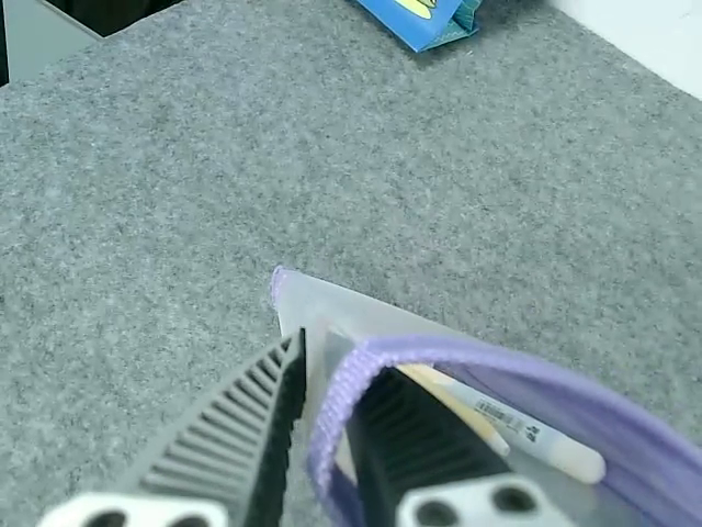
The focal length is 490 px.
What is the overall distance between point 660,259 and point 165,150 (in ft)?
1.200

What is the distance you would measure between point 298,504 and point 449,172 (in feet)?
0.814

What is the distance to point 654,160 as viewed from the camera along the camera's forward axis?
0.395 meters

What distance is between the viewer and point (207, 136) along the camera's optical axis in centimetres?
37.4

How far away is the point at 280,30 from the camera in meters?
0.432

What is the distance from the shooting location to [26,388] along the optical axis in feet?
0.924

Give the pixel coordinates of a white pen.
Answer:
(527, 435)

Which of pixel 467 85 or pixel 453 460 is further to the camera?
pixel 467 85

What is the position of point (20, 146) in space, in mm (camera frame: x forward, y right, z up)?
(356, -236, 85)

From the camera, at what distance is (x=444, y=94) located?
0.412 metres

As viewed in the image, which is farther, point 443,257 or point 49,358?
point 443,257

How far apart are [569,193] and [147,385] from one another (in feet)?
1.052

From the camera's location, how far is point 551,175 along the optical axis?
0.382 m

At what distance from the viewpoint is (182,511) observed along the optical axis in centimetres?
7.1

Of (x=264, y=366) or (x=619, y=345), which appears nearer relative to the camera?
(x=264, y=366)

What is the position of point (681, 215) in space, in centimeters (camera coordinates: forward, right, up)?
(37.3, 24.9, 3.7)

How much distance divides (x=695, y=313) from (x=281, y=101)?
33.7 cm

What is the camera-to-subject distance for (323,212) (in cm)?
35.1
